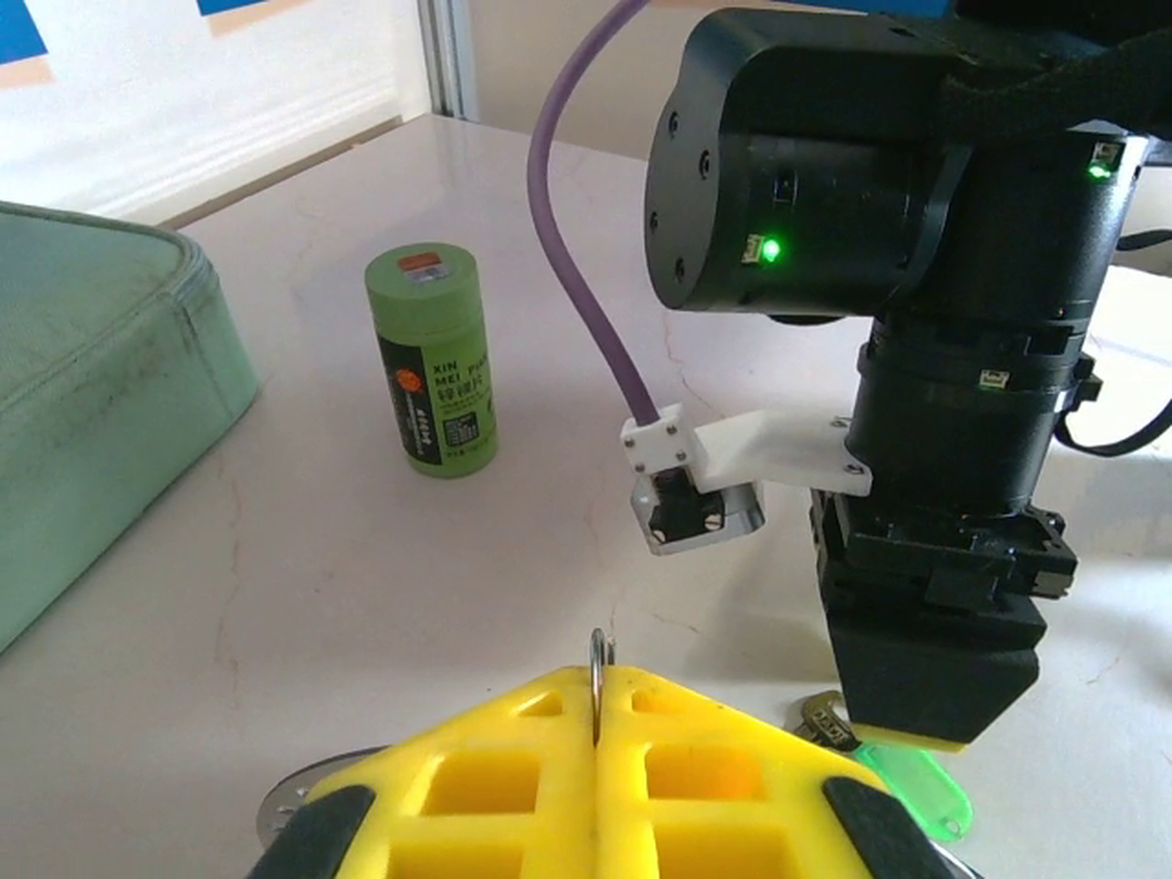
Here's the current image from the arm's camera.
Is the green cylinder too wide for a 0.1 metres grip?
nope
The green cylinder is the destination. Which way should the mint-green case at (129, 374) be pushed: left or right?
right
